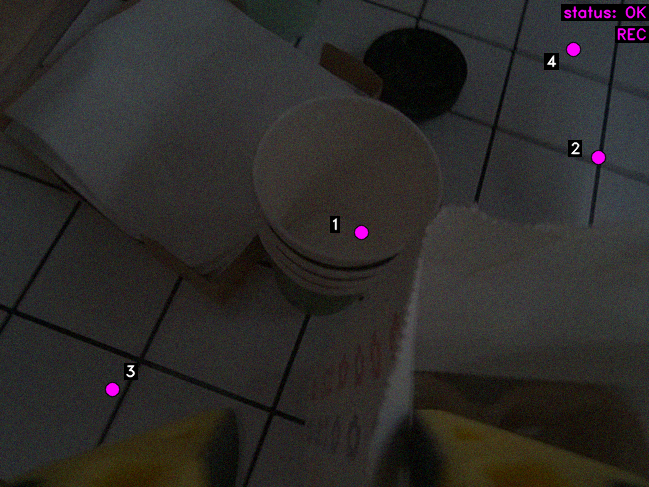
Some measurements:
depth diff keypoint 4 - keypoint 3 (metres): 0.17
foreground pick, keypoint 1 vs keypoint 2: keypoint 1
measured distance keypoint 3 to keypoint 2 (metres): 0.45
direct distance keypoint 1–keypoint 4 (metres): 0.34
